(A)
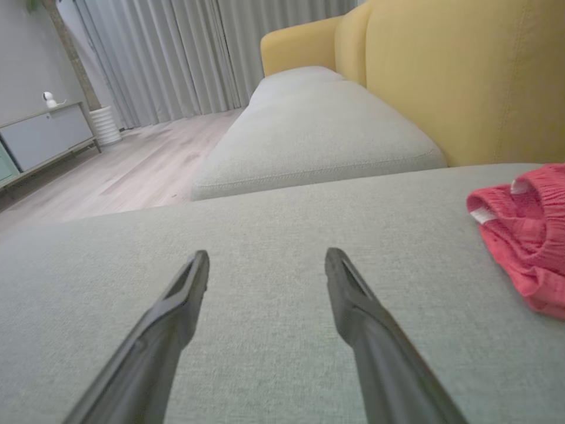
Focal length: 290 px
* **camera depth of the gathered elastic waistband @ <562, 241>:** 0.19 m
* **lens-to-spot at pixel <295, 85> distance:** 1.51 m
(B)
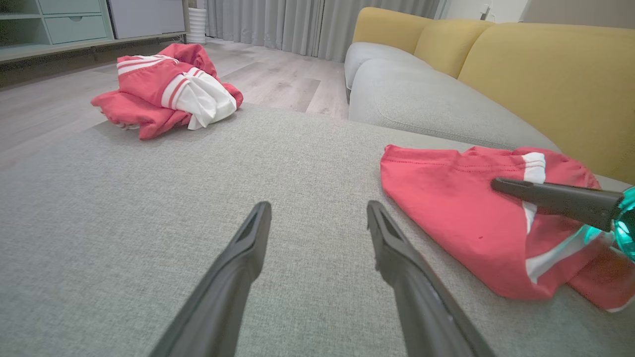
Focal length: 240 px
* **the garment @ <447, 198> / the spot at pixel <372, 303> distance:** 0.12 m
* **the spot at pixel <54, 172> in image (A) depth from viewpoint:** 2.47 m
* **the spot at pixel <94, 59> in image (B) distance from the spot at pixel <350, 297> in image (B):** 2.52 m
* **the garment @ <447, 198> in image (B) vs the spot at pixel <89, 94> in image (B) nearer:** the garment @ <447, 198> in image (B)
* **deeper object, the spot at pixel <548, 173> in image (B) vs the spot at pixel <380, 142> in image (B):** the spot at pixel <380, 142> in image (B)
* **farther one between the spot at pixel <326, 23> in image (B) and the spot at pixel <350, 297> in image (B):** the spot at pixel <326, 23> in image (B)
